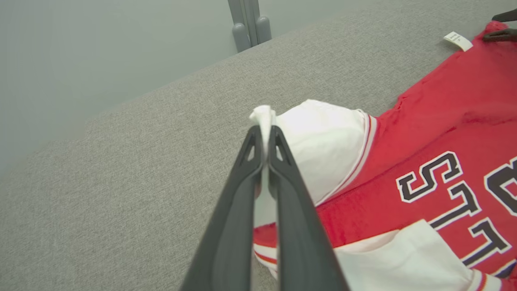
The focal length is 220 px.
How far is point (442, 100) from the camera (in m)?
0.237
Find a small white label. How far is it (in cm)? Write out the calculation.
Location: (454, 38)
Opposite edges: (448, 34), (470, 48)
Size in pixels = sqrt((470 - 448)^2 + (48 - 34)^2) = 26 px
Actual size ≈ 3.3 cm
Distance from the camera = focal length * actual size / size in pixels = 220 * 3.3 / 26 = 27.9 cm
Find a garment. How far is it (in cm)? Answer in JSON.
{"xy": [452, 172], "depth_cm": 19.6}
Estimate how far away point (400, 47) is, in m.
0.297
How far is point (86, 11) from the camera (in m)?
0.445
